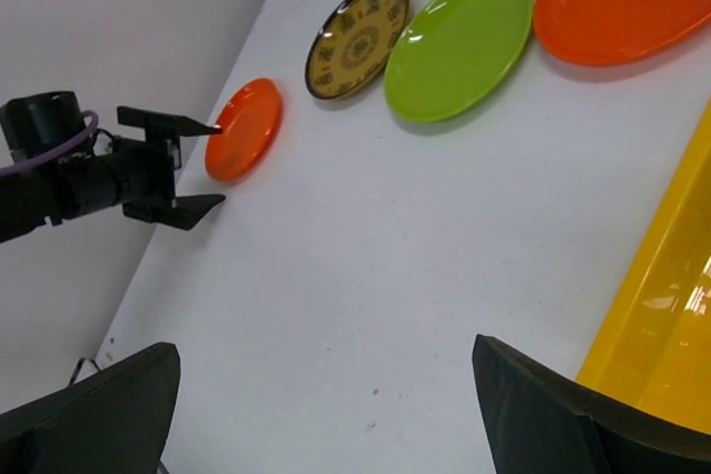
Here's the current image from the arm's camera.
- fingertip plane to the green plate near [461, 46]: 38.1 centimeters
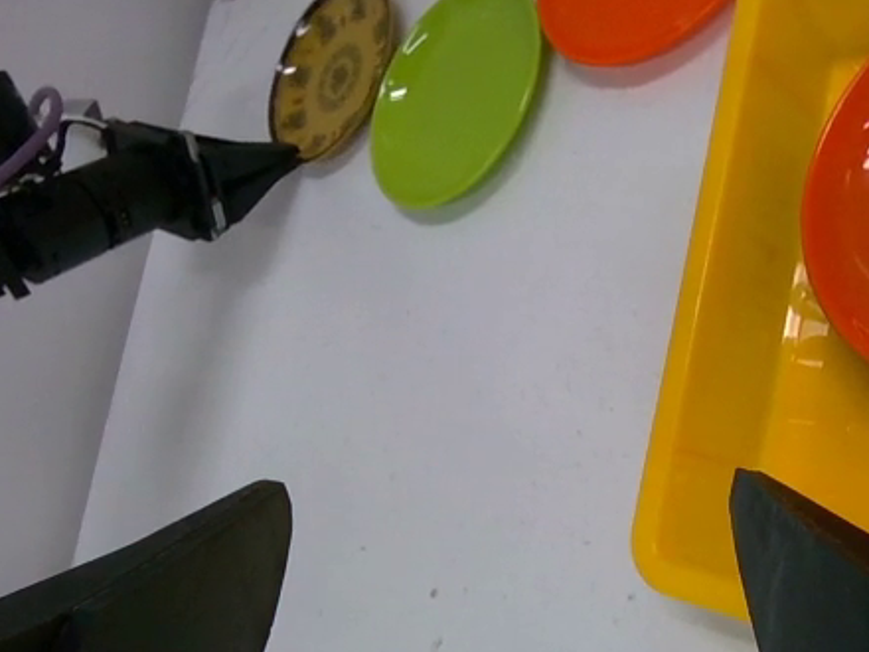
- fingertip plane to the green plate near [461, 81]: 38.0 centimeters
